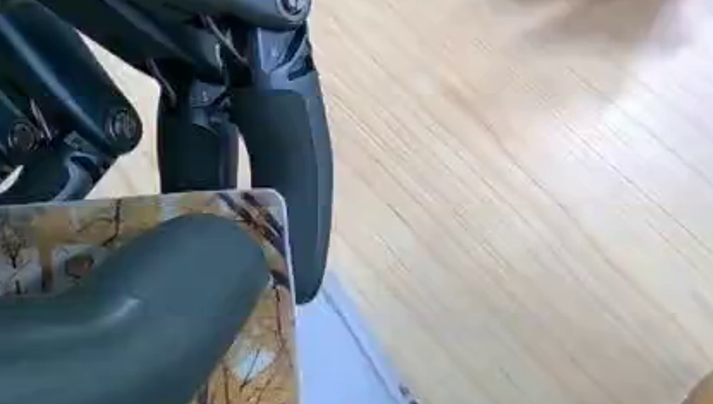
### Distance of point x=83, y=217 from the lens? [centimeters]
Roughly 12.2 centimeters.

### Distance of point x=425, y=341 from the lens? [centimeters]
Roughly 20.4 centimeters.

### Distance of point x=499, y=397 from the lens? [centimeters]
Roughly 19.9 centimeters.

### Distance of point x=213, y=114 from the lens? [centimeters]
Roughly 15.3 centimeters.

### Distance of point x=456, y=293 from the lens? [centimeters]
Roughly 22.0 centimeters.

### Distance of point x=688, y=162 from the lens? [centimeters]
Roughly 29.9 centimeters.

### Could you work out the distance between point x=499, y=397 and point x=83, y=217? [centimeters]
Roughly 12.1 centimeters.

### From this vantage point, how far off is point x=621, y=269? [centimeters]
Roughly 24.8 centimeters.

